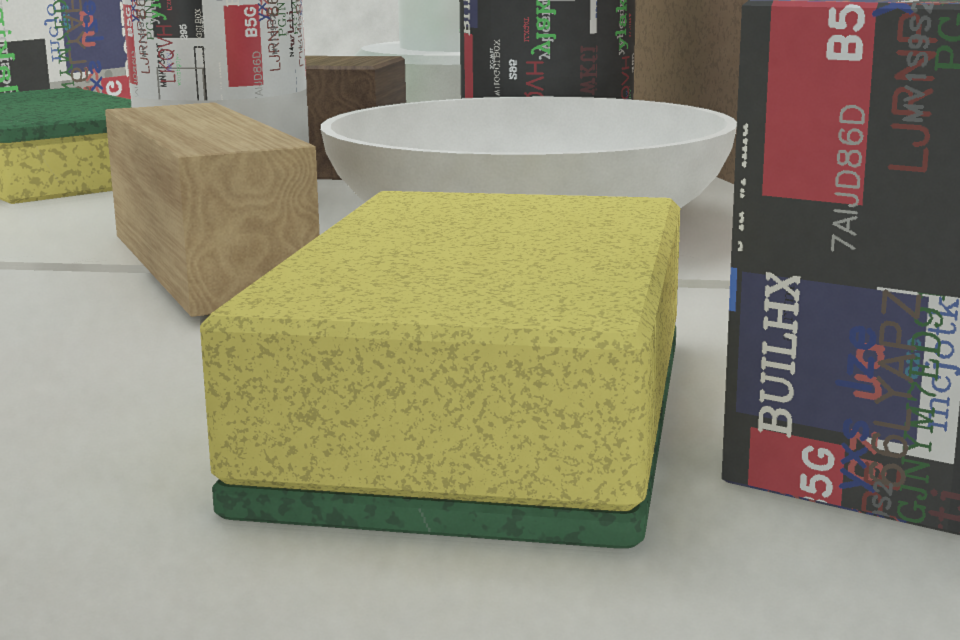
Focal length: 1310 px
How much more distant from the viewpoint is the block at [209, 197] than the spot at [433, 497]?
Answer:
11.1 cm
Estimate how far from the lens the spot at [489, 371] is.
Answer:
20.2 cm
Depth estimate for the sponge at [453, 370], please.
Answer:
20.3 cm
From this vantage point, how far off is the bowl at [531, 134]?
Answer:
46.7 cm
